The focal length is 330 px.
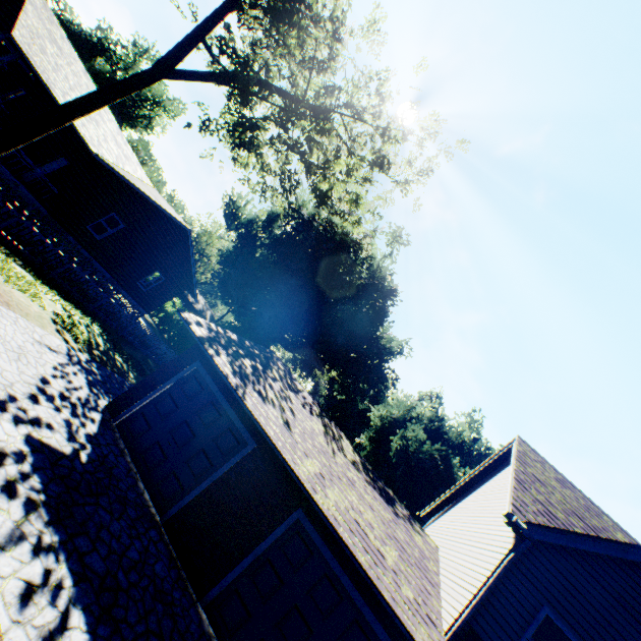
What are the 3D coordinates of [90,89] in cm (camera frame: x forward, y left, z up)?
(1703, 1206, 1210)

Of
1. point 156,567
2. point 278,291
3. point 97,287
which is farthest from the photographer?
point 278,291

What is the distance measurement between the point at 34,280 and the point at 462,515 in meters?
18.4

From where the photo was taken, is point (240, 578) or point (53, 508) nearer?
point (53, 508)

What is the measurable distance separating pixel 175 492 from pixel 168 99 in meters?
91.7

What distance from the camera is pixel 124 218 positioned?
1858 cm

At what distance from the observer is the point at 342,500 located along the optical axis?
8.56 metres

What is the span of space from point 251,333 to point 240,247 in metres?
9.70

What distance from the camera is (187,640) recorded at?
6.45 m

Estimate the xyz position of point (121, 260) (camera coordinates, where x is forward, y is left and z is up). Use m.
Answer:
(20.15, 12.30, 3.67)

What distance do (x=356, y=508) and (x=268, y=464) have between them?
2.69 m

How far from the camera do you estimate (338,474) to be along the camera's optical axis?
982 centimetres

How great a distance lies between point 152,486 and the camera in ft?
29.5

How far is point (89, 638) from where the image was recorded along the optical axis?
466 cm

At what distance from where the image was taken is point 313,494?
751cm

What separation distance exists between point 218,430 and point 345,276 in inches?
1040

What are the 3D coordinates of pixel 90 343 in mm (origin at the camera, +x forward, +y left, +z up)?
(12545, 8860, -883)

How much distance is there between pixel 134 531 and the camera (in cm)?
727

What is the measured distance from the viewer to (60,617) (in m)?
4.49

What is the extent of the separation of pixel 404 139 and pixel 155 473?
16242 mm

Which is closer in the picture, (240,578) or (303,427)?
(240,578)

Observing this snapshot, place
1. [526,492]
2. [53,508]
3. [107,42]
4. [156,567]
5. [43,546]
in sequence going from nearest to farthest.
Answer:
[43,546], [53,508], [156,567], [526,492], [107,42]

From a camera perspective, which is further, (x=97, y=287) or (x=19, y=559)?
(x=97, y=287)
